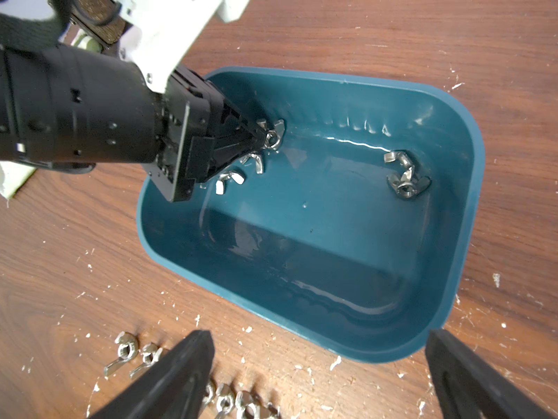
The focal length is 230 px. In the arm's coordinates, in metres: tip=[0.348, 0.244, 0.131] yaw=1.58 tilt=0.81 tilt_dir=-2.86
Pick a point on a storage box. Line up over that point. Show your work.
Storage box: at (326, 225)
Spot straight below the gripper: (342, 320)
Gap right in the image ≈ -0.014 m
Gap up in the image ≈ 0.073 m
Image right, in the arm's axes = (cos(yaw), sin(yaw)) = (cos(1.58), sin(1.58)) = (-0.009, 1.000)
Image up, in the arm's axes = (-sin(yaw), cos(yaw)) = (-1.000, -0.009)
Move = gap right × image right + gap up × image up = -0.014 × (-0.009, 1.000) + 0.073 × (-1.000, -0.009) = (-0.073, -0.015) m
Target = tip + move = (0.348, 0.244) + (-0.073, -0.015) = (0.275, 0.229) m
Length of the move = √((-0.073)² + (-0.015)²) = 0.075 m
Lined up before moving (within 0.02 m)? 0.075 ≥ 0.02, so no
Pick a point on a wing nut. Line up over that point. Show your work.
Wing nut: at (272, 137)
Spot straight below the gripper: (342, 320)
Gap right in the image ≈ -0.068 m
Gap up in the image ≈ 0.164 m
Image right, in the arm's axes = (cos(yaw), sin(yaw)) = (cos(1.58), sin(1.58)) = (-0.009, 1.000)
Image up, in the arm's axes = (-sin(yaw), cos(yaw)) = (-1.000, -0.009)
Move = gap right × image right + gap up × image up = -0.068 × (-0.009, 1.000) + 0.164 × (-1.000, -0.009) = (-0.163, -0.069) m
Target = tip + move = (0.348, 0.244) + (-0.163, -0.069) = (0.185, 0.175) m
Length of the move = √((-0.163)² + (-0.069)²) = 0.177 m
Lined up before moving (within 0.02 m)? 0.177 ≥ 0.02, so no
